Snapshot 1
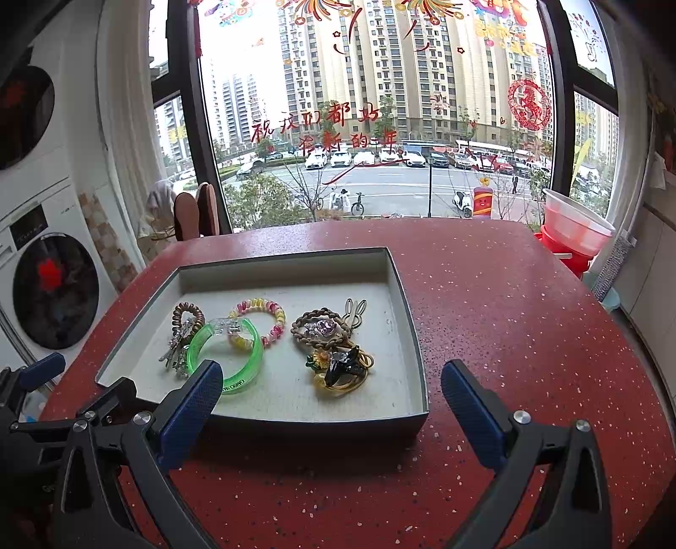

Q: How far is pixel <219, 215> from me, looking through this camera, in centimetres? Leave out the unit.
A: 118.1
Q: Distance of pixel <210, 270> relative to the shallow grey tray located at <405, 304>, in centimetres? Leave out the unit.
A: 25.0
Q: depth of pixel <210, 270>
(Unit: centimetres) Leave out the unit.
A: 32.1
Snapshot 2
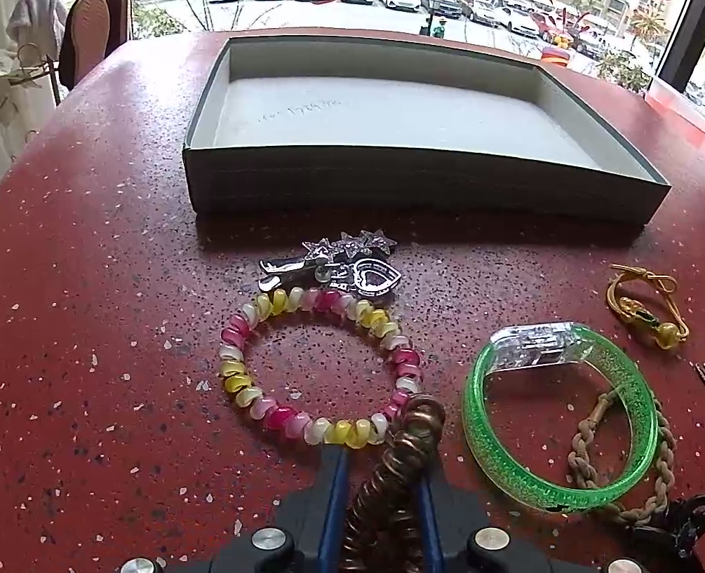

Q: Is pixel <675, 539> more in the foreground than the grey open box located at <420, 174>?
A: Yes.
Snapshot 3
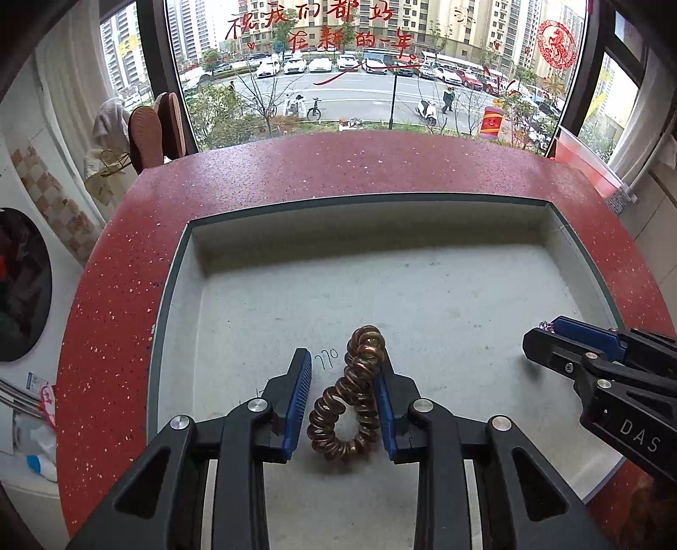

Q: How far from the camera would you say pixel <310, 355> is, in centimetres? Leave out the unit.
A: 12.9
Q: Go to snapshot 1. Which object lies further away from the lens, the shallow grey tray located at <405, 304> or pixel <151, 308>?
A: pixel <151, 308>
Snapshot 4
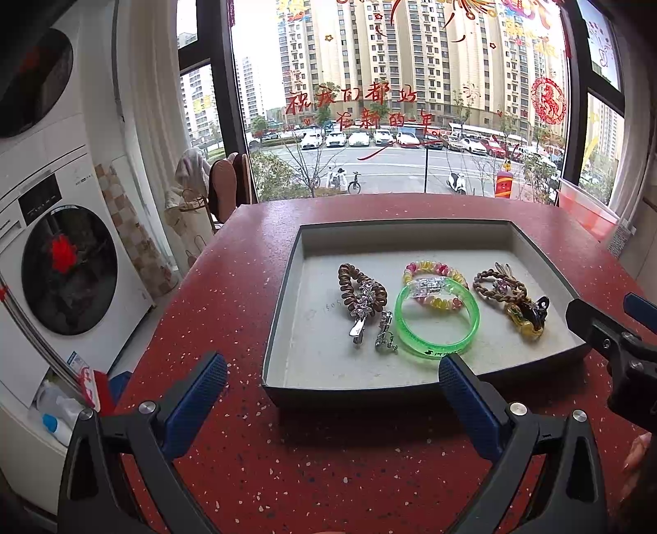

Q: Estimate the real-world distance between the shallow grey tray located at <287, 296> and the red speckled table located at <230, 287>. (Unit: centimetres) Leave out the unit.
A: 9.2
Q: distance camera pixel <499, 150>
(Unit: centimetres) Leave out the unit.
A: 87.8
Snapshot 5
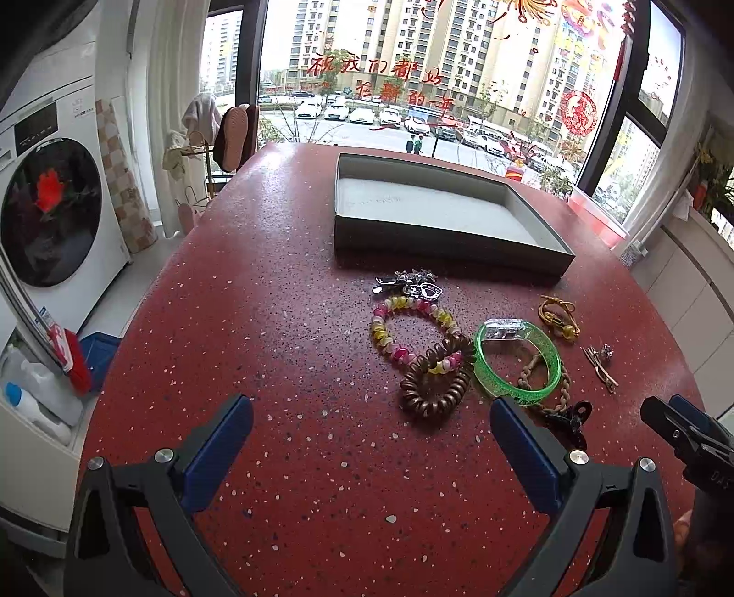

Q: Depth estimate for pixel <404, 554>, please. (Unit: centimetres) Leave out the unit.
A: 10.4
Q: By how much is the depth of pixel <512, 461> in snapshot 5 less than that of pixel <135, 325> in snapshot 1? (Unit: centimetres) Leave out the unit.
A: 15.0
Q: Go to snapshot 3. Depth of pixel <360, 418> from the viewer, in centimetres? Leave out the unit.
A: 10.7
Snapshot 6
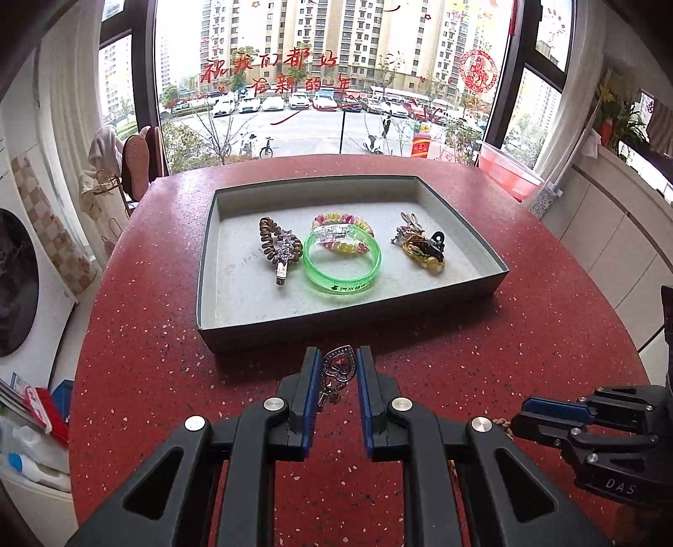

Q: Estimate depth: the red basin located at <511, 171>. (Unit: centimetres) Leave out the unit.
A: 87.0
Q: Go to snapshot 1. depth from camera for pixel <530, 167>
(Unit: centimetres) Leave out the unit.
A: 83.9
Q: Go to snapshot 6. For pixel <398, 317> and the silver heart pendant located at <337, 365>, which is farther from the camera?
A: pixel <398, 317>
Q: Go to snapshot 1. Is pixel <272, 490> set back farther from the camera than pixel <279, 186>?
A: No.
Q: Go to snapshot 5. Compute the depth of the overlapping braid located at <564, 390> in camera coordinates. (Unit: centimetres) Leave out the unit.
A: 17.7
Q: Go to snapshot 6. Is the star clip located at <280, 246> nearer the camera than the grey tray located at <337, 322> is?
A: No.
